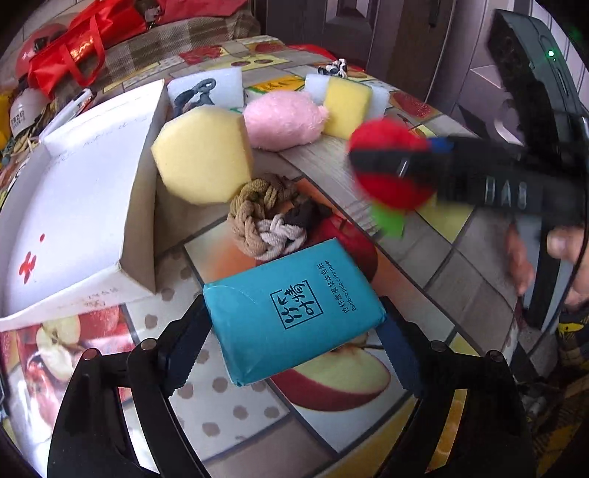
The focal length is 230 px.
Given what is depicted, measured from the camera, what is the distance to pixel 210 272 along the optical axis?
12.8 cm

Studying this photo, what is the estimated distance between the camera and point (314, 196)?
16.3 centimetres

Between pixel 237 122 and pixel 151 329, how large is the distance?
0.419ft

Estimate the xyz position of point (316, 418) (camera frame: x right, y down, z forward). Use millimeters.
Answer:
(11, 89, 88)

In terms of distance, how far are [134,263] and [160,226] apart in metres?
0.052

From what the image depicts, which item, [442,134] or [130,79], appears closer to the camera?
[442,134]

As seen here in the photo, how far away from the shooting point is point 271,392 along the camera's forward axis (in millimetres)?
95

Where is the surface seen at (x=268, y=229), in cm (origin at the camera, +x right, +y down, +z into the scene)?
(-1.5, -0.5, 12.8)

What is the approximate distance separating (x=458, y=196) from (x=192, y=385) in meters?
0.151

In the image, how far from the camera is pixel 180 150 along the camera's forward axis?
0.372ft

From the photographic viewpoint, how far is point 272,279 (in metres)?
0.098

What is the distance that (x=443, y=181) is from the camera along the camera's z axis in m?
0.073

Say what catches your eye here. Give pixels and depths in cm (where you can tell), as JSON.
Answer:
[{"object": "teal tissue pack", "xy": [295, 310], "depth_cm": 9.0}, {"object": "open white box", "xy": [141, 221], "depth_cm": 11.5}, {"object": "yellow-and-white sponge", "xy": [347, 108], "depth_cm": 17.7}, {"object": "white foam block", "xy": [228, 89], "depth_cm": 21.1}, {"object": "yellow sponge", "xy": [202, 158], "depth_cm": 11.9}, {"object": "knotted rope ball", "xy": [262, 218]}]

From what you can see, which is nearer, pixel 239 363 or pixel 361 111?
pixel 239 363

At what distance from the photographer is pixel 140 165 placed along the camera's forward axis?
121 millimetres

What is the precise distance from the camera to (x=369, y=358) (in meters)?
0.107

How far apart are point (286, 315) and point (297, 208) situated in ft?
0.224

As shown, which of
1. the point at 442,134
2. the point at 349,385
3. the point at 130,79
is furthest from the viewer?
the point at 130,79
